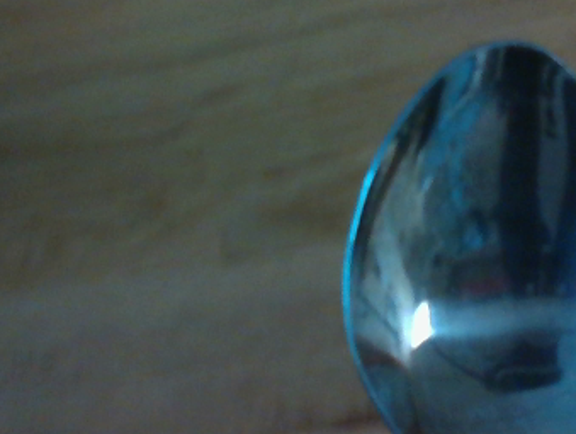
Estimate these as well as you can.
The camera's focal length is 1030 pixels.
Operator: How far off is the spot at pixel (152, 363) from whoever took this picture? Measure in centimetres. No need to be exact. Reply in plain English.
Robot: It's about 26 cm away.
Operator: i need the depth for the spot at pixel (338, 349)
Measure in centimetres. No need to be exact. Reply in plain English.
Robot: 26 cm, roughly.
Operator: I'm wondering how far the spot at pixel (359, 397) is from the spot at pixel (303, 70). Measure in centimetres. No need to be exact. Reply in plain English.
Robot: That's roughly 9 cm.
Operator: the spot at pixel (225, 171) further than 18 cm from cam
Return a boolean.
Robot: True
Operator: How far does the camera sit from the spot at pixel (442, 29)? Measure in centimetres. No need to be exact. Reply in plain English.
Robot: The camera is 27 cm from the spot at pixel (442, 29).
Operator: Let me know the depth of the spot at pixel (359, 397). Measure in centimetres. No need to be exact. Reply in plain English.
Robot: The depth is 26 cm.
Operator: Report the depth value at the spot at pixel (106, 373). Measure in centimetres. No need to be exact. Reply in plain English.
Robot: Approximately 26 cm.
Operator: What's the distance from my viewpoint to the spot at pixel (303, 70)? Measure in centimetres. No need to be exact. Reply in plain English.
Robot: About 27 cm from the camera.
